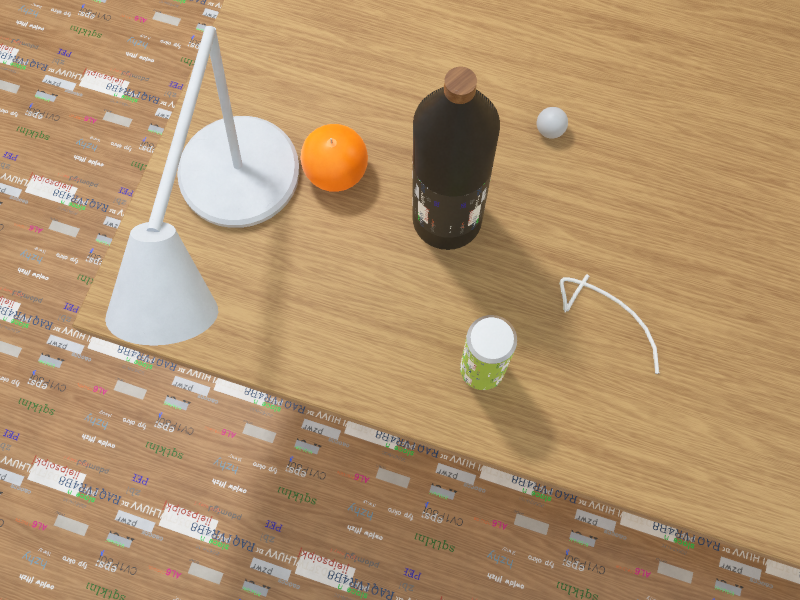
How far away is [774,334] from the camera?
3.451ft

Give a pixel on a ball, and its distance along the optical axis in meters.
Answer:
[552,122], 1.104 meters

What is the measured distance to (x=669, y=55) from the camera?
1.176 meters

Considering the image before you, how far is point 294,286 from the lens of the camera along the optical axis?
3.537ft

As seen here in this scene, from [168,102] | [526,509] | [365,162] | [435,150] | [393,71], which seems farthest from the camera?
[168,102]

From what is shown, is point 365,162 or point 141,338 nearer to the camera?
point 141,338

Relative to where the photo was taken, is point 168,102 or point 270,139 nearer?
point 270,139

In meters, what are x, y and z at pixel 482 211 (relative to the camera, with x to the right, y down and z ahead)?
(0.097, -0.104, 1.036)

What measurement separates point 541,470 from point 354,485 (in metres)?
0.709

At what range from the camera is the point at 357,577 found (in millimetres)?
1598

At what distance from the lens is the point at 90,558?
1.614 meters

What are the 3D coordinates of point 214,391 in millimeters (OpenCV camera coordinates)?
(-362, 178, 1710)

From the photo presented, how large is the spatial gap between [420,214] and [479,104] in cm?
21.6

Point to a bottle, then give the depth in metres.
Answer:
[453, 160], 0.869 metres

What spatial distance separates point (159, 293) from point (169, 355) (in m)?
0.270

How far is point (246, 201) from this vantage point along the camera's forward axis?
1.096m

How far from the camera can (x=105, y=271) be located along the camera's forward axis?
1.087m

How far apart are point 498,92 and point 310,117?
250 mm

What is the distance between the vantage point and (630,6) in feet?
3.942
